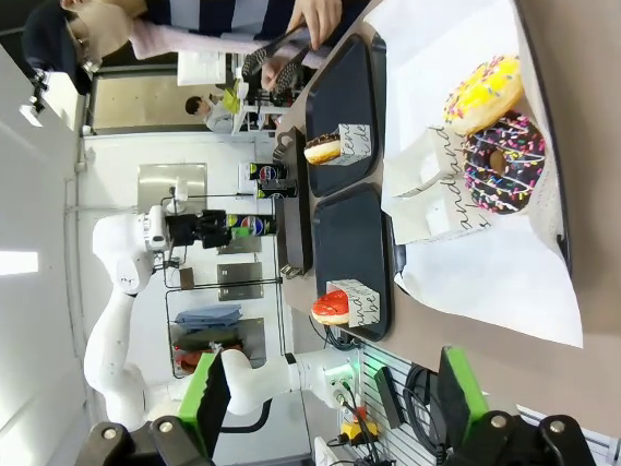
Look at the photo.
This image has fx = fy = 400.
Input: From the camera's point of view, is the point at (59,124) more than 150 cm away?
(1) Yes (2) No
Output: (1) Yes
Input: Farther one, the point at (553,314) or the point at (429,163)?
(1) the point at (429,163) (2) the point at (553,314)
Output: (1) the point at (429,163)
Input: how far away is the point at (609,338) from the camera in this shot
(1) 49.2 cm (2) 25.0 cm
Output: (2) 25.0 cm
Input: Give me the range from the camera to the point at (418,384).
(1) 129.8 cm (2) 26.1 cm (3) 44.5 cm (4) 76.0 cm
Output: (4) 76.0 cm
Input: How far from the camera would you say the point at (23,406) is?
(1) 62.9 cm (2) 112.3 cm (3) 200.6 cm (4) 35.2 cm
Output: (3) 200.6 cm
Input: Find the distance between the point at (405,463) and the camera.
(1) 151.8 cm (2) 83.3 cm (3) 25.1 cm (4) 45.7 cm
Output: (2) 83.3 cm
